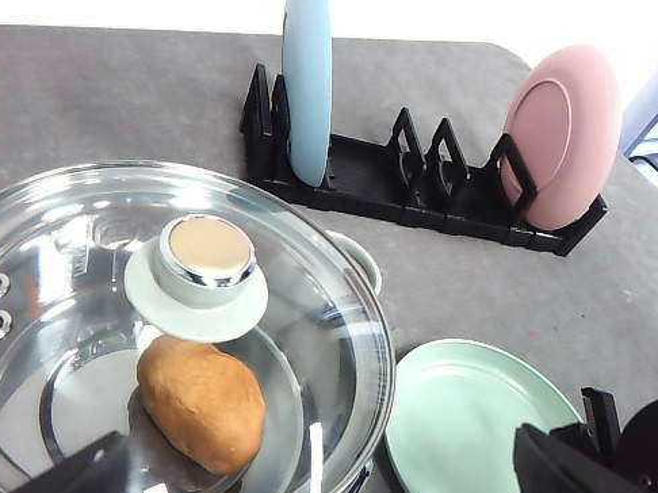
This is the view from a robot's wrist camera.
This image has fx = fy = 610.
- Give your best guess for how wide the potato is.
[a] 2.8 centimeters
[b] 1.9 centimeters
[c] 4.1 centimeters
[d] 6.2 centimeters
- [d]
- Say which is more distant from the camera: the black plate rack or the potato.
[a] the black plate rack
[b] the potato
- [a]
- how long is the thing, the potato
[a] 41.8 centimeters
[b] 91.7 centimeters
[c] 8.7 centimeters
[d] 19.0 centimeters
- [c]
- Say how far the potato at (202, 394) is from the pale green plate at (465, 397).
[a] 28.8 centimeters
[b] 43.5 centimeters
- [a]
